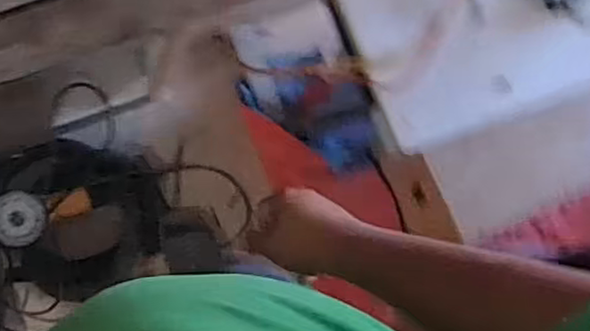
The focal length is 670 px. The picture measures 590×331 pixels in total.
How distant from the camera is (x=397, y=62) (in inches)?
29.80

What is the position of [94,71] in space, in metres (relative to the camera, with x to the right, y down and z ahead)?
(-0.398, -0.189, 1.316)

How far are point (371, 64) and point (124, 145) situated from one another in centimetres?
78.2

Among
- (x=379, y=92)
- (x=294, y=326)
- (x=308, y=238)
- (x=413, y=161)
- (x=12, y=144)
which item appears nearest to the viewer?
(x=294, y=326)

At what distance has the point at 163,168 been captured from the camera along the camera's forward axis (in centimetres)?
144.7

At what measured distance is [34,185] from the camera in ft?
4.370

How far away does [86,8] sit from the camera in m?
0.883

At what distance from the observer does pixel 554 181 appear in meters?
1.516

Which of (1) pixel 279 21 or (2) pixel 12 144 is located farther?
(1) pixel 279 21

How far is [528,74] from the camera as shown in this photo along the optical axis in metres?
0.812

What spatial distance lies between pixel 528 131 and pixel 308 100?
43.5 centimetres

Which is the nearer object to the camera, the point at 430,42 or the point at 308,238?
the point at 308,238

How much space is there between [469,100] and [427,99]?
57 mm

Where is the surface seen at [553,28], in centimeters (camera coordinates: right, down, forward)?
(26.2, -13.8, 81.8)

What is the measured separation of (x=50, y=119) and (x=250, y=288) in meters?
1.047

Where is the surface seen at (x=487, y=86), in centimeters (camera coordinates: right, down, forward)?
(19.5, -7.8, 79.6)

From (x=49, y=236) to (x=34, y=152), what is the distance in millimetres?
177

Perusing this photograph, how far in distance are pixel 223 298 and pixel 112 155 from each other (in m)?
1.072

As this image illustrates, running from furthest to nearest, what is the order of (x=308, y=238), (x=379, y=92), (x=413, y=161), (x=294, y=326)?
(x=413, y=161) → (x=379, y=92) → (x=308, y=238) → (x=294, y=326)

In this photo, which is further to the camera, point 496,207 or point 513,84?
point 496,207

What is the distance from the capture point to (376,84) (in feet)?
2.454

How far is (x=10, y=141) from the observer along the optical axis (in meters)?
1.291

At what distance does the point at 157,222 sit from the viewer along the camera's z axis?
1.446 meters
